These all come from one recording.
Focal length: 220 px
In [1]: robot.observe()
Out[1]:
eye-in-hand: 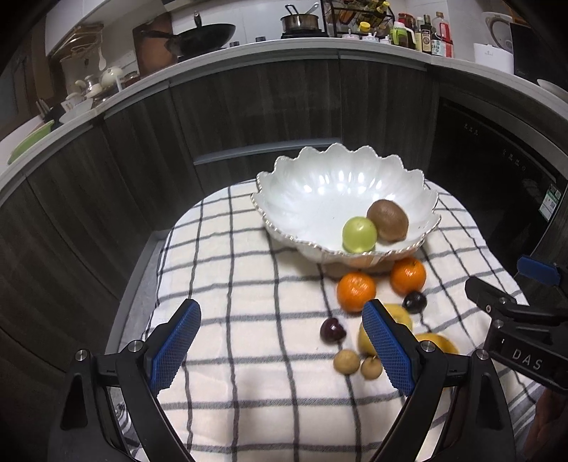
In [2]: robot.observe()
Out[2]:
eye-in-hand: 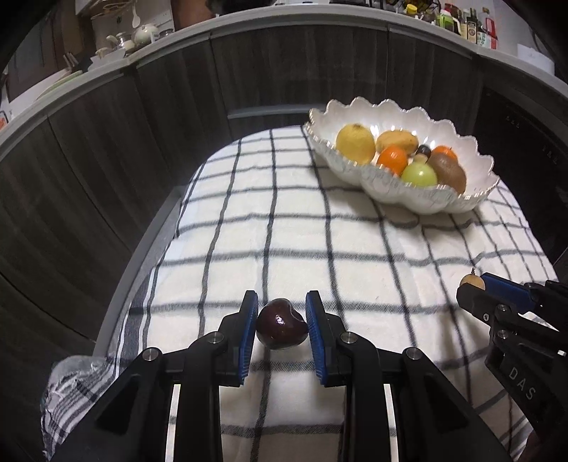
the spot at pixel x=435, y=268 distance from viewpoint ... 18 cm
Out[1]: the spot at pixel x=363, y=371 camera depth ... 18 cm
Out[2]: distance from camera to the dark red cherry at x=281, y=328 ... 10 cm
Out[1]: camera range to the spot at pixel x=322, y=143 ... 75 cm
